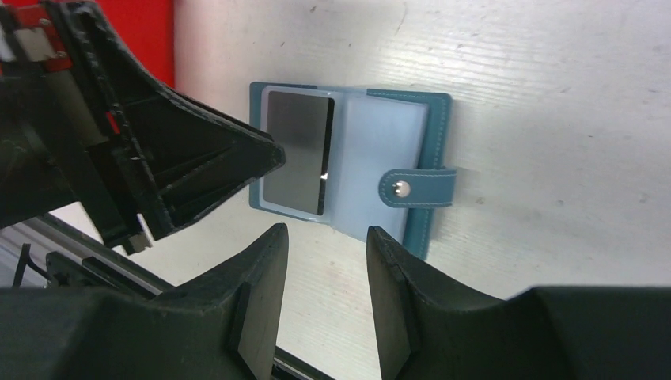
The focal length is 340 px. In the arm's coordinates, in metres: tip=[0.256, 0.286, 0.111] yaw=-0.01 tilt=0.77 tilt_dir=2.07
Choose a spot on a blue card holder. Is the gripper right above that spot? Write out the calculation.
Blue card holder: at (385, 195)
Spot straight below the gripper: (392, 185)
Offset right in the picture ≈ 0.011 m (measured in the arm's xy plane; from this camera angle, the point appears left of the landing spot)
Offset up in the picture ≈ 0.006 m (measured in the arm's xy plane; from this camera angle, the point appears below the landing spot)
Picture right, in the arm's axes = (cos(yaw), sin(yaw)) = (cos(-0.01), sin(-0.01)) = (1.000, -0.010)
Picture up, in the arm's axes = (-sin(yaw), cos(yaw)) = (0.010, 1.000)
Move = offset right · picture right + offset up · picture up = 0.011 · (1.000, -0.010) + 0.006 · (0.010, 1.000) = (0.011, 0.006) m
Target = tip + move = (0.256, 0.286) + (0.011, 0.006) = (0.267, 0.292) m
Length of the move = √(0.011² + 0.006²) = 0.013 m
Lined up (within 0.02 m)? 0.013 < 0.02, so yes
